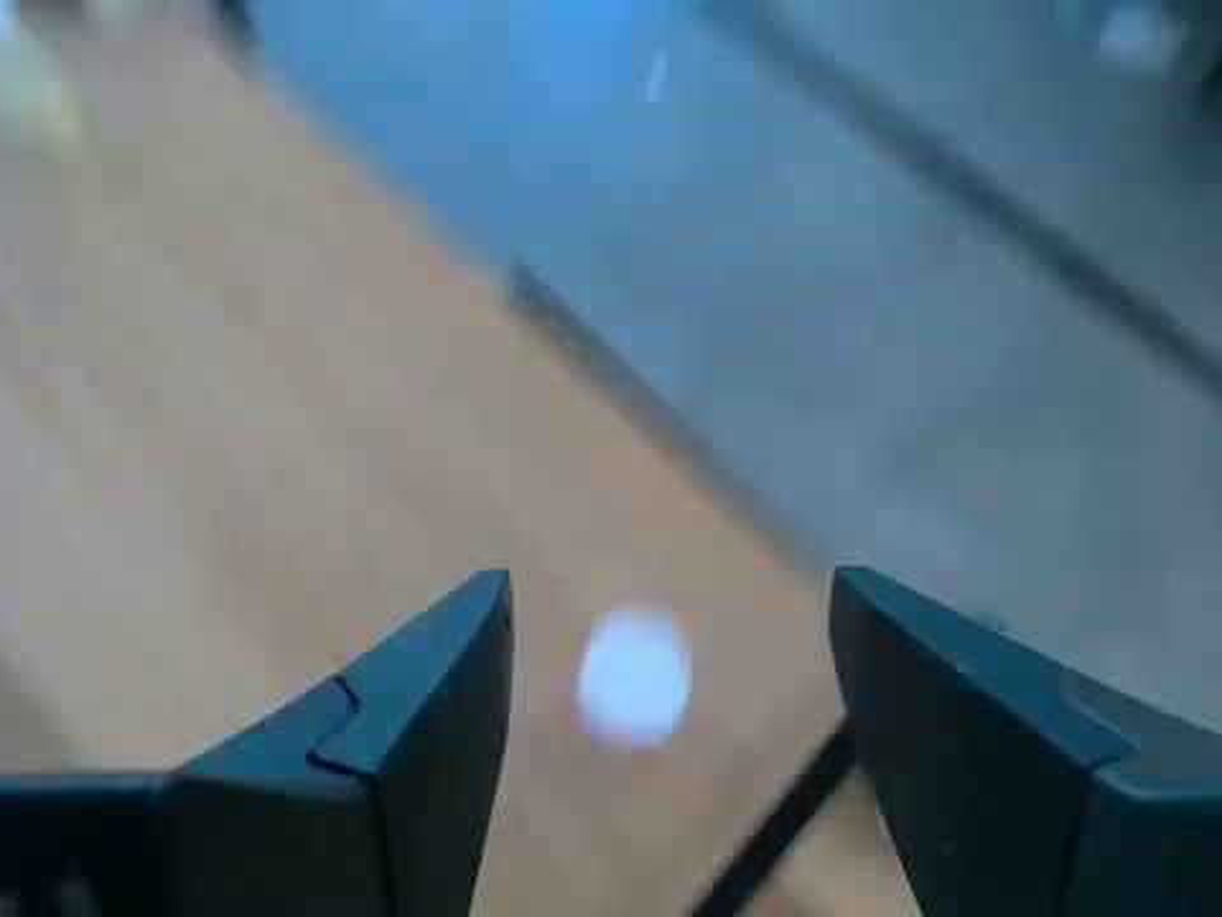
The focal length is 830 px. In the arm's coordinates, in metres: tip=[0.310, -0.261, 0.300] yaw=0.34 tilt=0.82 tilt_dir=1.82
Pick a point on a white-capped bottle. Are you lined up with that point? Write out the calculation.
White-capped bottle: at (632, 676)
Spot straight below the gripper: (590, 748)
Gap right in the image ≈ 0.013 m
Gap up in the image ≈ 0.023 m
Image right, in the arm's axes = (cos(yaw), sin(yaw)) = (cos(0.34), sin(0.34)) = (0.943, 0.333)
Image up, in the arm's axes = (-sin(yaw), cos(yaw)) = (-0.333, 0.943)
Move = gap right · image right + gap up · image up = 0.013 · (0.943, 0.333) + 0.023 · (-0.333, 0.943) = (0.005, 0.026) m
Target = tip + move = (0.310, -0.261) + (0.005, 0.026) = (0.315, -0.235) m
Distance to move = √(0.005² + 0.026²) = 0.026 m
Lined up (within 0.02 m)? 0.026 ≥ 0.02, so no
